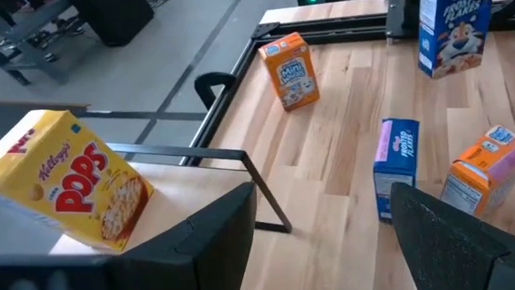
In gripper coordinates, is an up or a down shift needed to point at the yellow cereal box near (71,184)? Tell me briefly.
Shift down.
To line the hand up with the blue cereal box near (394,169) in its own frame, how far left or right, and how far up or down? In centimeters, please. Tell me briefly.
You'd move 8.3 centimetres to the right and 7.0 centimetres down.
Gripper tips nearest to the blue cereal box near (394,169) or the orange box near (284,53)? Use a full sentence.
Weighing the blue cereal box near (394,169) against the orange box near (284,53), the one closer to the hand is the blue cereal box.
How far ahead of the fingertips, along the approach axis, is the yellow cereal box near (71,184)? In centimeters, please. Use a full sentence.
The gripper's remaining advance to be level with the yellow cereal box near (71,184) is 12.1 centimetres.
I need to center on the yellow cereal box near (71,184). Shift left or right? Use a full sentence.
To bring the tool in line with the yellow cereal box near (71,184), nudge it left.
